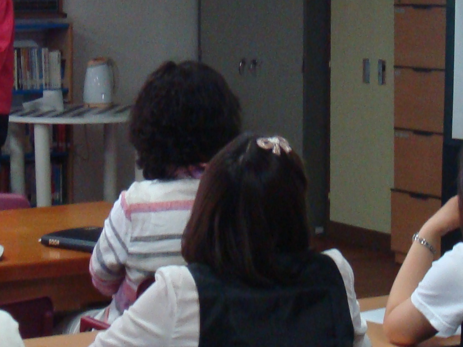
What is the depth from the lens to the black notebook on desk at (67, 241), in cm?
385.4
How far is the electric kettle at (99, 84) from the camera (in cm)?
775.0
